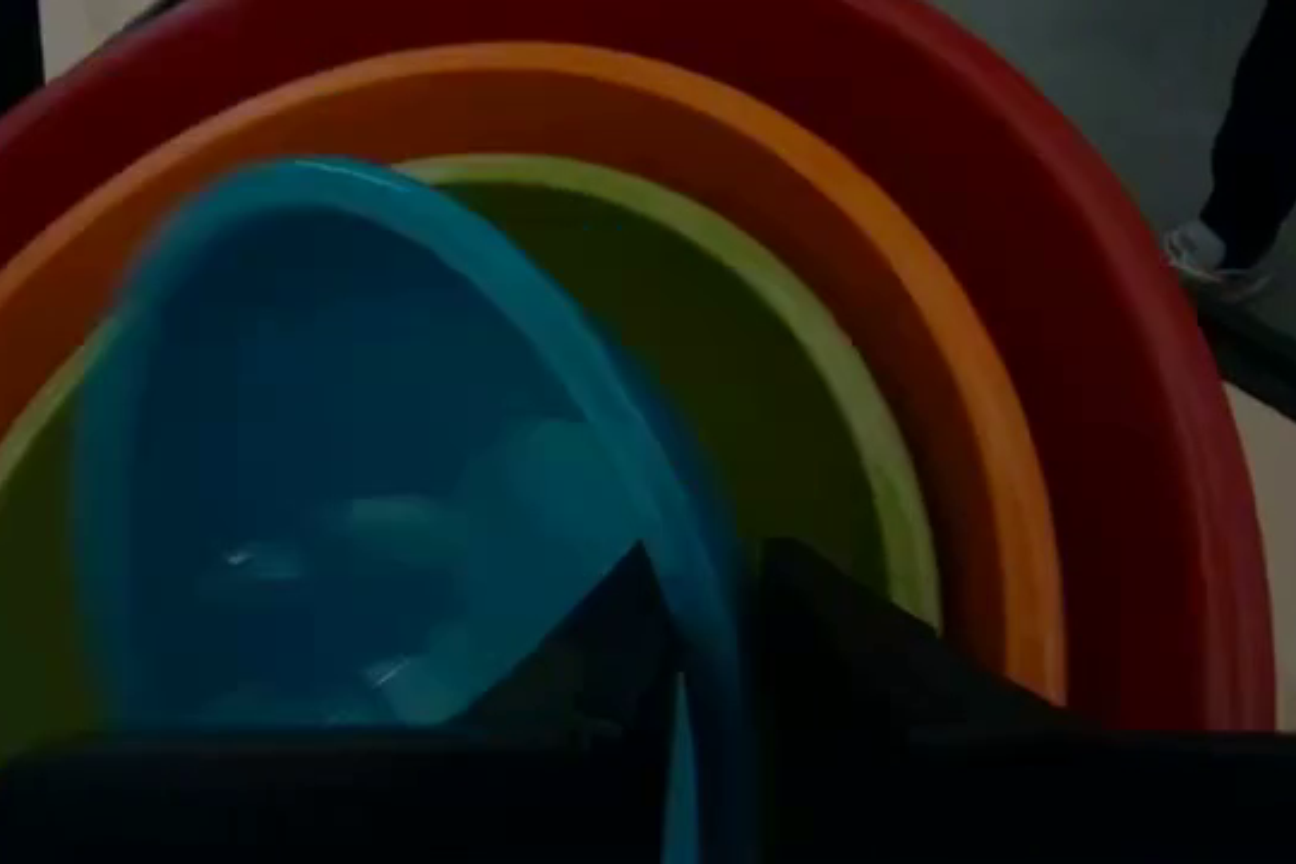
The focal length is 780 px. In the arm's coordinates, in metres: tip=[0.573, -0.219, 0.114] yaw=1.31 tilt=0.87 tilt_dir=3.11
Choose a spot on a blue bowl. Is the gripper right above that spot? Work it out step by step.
Blue bowl: pixel (375, 457)
Going straight down, the gripper lands at: (738, 575)
Offset right in the image ≈ -0.065 m
Offset up in the image ≈ 0.029 m
Image right, in the arm's axes = (cos(yaw), sin(yaw)) = (cos(1.31), sin(1.31)) = (0.258, 0.966)
Image up, in the arm's axes = (-sin(yaw), cos(yaw)) = (-0.966, 0.258)
Move = offset right × image right + offset up × image up = -0.065 × (0.258, 0.966) + 0.029 × (-0.966, 0.258) = (-0.045, -0.055) m
New position = tip + move = (0.573, -0.219) + (-0.045, -0.055) = (0.528, -0.274) m
Length of the move = √((-0.045)² + (-0.055)²) = 0.071 m
Lined up (within 0.02 m)? 0.071 ≥ 0.02, so no
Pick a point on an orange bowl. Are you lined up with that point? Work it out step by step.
Orange bowl: pixel (901, 267)
Going straight down, the gripper lands at: (738, 575)
Offset right in the image ≈ 0.029 m
Offset up in the image ≈ 0.046 m
Image right, in the arm's axes = (cos(yaw), sin(yaw)) = (cos(1.31), sin(1.31)) = (0.258, 0.966)
Image up, in the arm's axes = (-sin(yaw), cos(yaw)) = (-0.966, 0.258)
Move = offset right × image right + offset up × image up = 0.029 × (0.258, 0.966) + 0.046 × (-0.966, 0.258) = (-0.037, 0.040) m
New position = tip + move = (0.573, -0.219) + (-0.037, 0.040) = (0.536, -0.179) m
Length of the move = √((-0.037)² + 0.040²) = 0.054 m
Lined up (within 0.02 m)? 0.054 ≥ 0.02, so no
